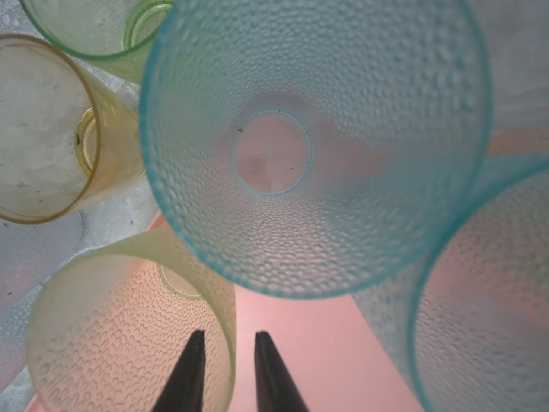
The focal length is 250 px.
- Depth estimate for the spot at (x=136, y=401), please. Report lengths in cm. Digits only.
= 10.3
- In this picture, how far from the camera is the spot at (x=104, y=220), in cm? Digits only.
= 17.1
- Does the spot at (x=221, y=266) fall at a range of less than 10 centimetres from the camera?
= Yes
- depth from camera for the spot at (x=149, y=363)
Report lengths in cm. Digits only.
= 12.2
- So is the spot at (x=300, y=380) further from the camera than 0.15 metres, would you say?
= Yes
